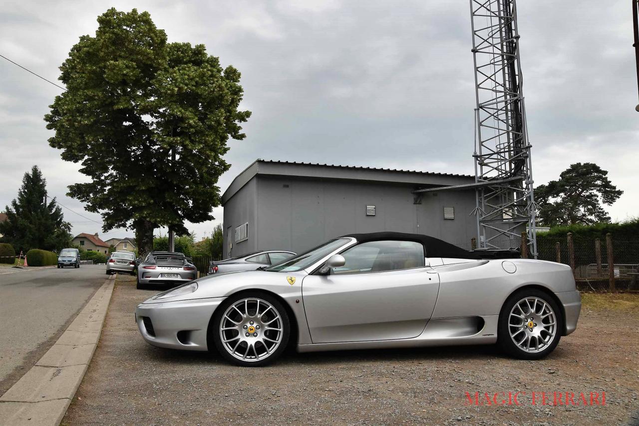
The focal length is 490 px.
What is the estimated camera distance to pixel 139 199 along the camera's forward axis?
62.4ft

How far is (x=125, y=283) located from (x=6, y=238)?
51.5 meters

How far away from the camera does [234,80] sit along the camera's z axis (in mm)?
22797

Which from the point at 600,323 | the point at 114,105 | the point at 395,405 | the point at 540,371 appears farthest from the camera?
the point at 114,105

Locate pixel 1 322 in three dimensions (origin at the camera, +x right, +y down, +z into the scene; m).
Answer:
(-4.66, 1.60, 7.24)

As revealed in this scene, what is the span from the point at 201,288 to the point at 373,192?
14001mm

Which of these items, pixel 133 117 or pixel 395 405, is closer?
pixel 395 405

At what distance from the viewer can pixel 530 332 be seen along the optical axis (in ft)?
16.3

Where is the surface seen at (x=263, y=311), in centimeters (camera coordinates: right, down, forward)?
(-51, 91, 456)

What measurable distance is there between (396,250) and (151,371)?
259cm

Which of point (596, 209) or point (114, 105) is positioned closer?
point (114, 105)

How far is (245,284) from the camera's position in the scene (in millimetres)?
4594

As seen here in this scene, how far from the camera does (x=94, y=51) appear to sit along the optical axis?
61.2 feet

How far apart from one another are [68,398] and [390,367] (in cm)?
258

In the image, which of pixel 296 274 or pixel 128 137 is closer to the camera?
pixel 296 274

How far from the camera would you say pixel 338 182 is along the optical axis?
17688mm

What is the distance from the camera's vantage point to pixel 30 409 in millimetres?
3014

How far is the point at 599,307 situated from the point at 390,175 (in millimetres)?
8669

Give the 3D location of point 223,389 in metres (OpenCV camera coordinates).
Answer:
(-0.71, 1.32, 3.69)

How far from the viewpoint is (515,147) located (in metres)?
20.1

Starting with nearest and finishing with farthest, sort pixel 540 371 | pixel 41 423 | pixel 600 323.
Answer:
pixel 41 423 < pixel 540 371 < pixel 600 323

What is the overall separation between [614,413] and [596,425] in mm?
337

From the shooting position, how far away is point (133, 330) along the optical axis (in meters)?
6.64
